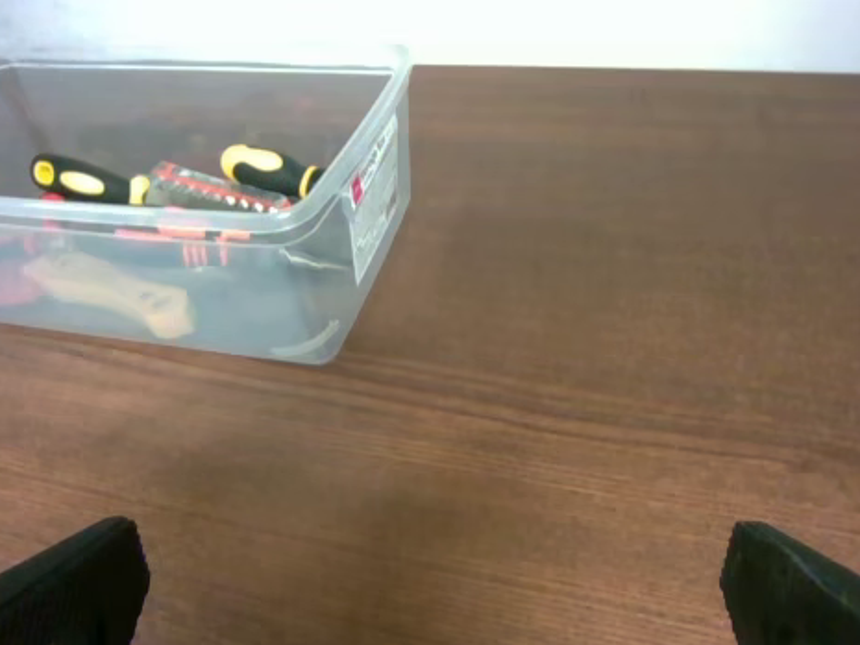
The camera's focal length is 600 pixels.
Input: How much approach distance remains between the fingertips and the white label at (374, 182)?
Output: 24.1 cm forward.
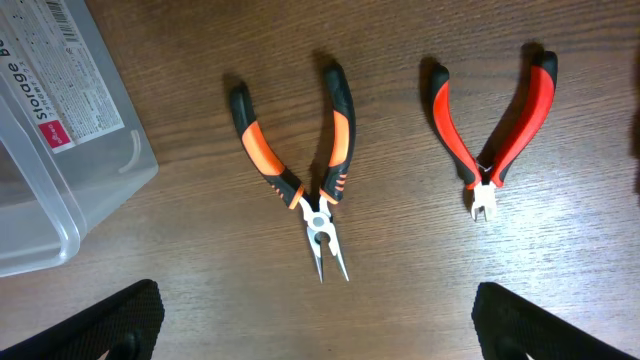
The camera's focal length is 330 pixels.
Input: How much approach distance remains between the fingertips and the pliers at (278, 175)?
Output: 13.1 cm forward.
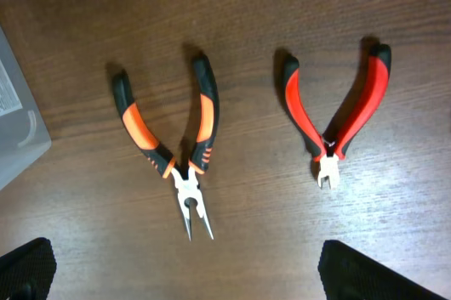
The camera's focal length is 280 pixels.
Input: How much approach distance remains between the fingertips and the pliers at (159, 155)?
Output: 13.0 cm forward.
